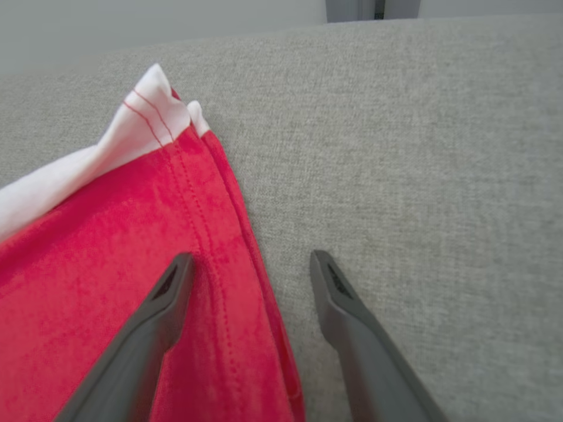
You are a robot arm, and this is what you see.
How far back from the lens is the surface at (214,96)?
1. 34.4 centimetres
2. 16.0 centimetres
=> 2
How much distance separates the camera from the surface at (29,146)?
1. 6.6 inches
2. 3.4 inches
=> 1
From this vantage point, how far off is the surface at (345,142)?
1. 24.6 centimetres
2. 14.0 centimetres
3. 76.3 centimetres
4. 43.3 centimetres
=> 2
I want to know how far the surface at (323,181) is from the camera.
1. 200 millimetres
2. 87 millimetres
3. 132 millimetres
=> 3
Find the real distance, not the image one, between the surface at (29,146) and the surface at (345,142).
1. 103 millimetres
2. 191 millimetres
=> 2
